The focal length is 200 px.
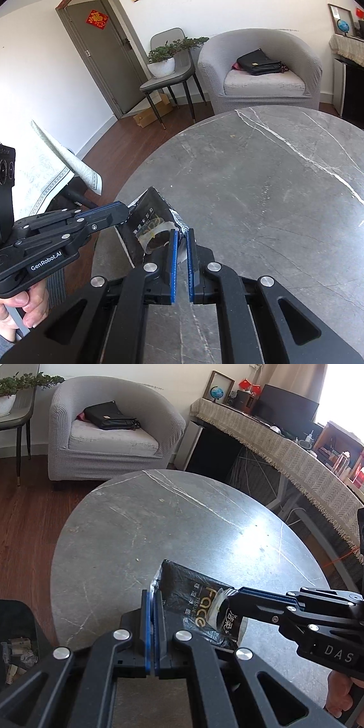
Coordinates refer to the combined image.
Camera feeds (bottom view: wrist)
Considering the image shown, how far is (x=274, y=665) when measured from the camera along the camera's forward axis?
0.166m

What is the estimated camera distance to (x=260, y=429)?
938 mm

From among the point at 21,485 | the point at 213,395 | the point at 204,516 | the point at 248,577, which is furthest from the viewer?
the point at 213,395

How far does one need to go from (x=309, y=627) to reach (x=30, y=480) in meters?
1.369

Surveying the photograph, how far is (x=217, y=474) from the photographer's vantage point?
1.689 metres

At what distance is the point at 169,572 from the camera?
5.77 inches

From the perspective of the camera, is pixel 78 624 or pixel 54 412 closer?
pixel 78 624

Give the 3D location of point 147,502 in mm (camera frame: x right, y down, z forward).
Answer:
(-47, -61, 266)

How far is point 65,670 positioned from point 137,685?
8.8 centimetres

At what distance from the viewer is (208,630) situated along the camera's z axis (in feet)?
0.450

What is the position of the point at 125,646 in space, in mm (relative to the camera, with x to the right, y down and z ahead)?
(-22, 41, 71)

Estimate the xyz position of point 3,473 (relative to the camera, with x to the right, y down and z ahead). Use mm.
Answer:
(-1180, -505, 842)

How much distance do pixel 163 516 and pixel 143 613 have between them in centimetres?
18.2

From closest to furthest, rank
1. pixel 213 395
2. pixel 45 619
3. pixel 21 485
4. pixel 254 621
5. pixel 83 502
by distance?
pixel 254 621, pixel 83 502, pixel 45 619, pixel 21 485, pixel 213 395

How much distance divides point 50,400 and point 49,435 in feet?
1.940

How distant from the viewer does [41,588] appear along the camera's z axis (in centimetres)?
57.0

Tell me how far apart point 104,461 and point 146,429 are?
37.4cm

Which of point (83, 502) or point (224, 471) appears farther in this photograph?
point (224, 471)

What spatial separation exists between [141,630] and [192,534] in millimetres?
185

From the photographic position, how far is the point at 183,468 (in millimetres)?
1562

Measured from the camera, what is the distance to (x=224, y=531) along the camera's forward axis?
29.2cm

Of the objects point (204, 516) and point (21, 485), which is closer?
point (204, 516)

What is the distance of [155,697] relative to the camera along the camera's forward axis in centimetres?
11.3
